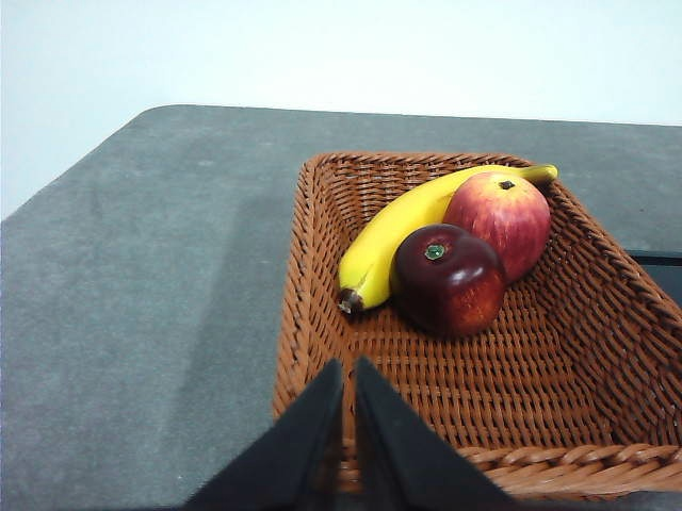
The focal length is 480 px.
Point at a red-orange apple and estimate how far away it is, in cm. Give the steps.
Pixel: (498, 207)
Edges: (466, 181), (541, 254)
Span in pixels = √((541 − 466)² + (254 − 181)²) = 105 px
Actual span ≈ 6.9 cm
Depth = focal length × actual span / span in pixels = 480 × 6.9 / 105 = 31.5 cm
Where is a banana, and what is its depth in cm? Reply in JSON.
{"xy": [420, 207], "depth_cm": 34.3}
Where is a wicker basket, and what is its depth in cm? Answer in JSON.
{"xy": [559, 399], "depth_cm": 25.7}
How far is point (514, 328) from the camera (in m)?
0.303
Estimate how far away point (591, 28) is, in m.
0.659
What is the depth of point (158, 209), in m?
0.434
